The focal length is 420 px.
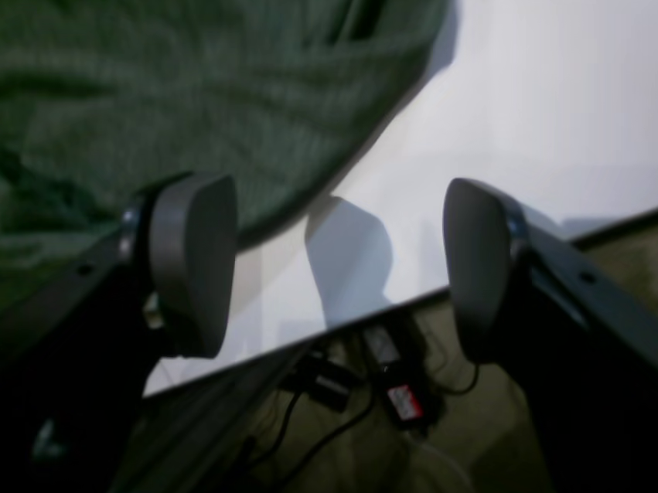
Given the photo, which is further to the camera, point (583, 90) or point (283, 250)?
point (283, 250)

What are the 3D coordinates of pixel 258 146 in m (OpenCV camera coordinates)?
(-0.023, -0.033, 0.138)

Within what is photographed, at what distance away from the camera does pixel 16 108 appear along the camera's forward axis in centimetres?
18.4

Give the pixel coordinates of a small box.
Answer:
(397, 389)

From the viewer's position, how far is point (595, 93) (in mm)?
125

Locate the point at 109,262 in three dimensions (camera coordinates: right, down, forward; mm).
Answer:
(-39, 3, 76)

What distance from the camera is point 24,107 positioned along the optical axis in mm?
183

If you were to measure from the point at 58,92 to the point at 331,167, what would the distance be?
123 millimetres

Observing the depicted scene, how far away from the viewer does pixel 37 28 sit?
172mm

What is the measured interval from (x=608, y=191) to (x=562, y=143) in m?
0.020

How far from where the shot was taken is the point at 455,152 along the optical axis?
5.57 inches

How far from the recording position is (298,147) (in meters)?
0.141

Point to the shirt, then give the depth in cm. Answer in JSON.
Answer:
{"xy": [110, 79], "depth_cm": 16.1}

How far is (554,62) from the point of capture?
12.7 centimetres

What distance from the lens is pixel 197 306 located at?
0.085 metres

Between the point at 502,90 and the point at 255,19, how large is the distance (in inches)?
3.27

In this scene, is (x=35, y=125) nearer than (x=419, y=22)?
No

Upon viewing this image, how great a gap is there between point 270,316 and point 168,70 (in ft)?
0.336
